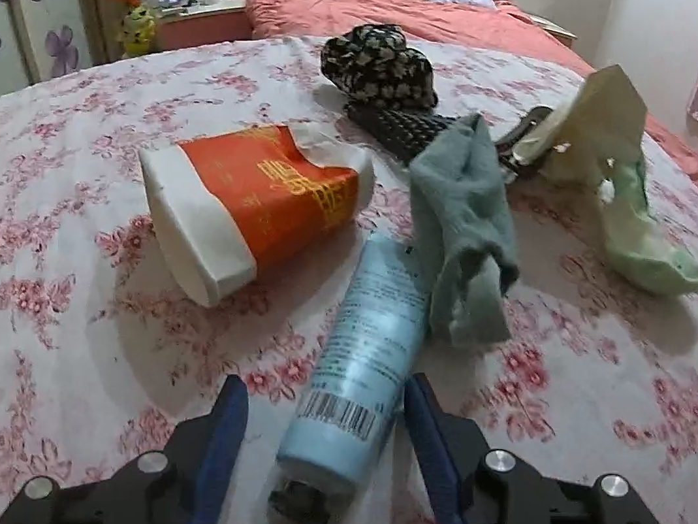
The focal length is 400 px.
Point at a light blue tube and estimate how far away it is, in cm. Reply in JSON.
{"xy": [335, 434], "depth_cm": 10.0}
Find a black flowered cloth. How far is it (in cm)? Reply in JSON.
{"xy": [371, 65], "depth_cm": 22.0}
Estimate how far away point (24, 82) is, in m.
1.030
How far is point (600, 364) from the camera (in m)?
0.137
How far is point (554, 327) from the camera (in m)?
0.148
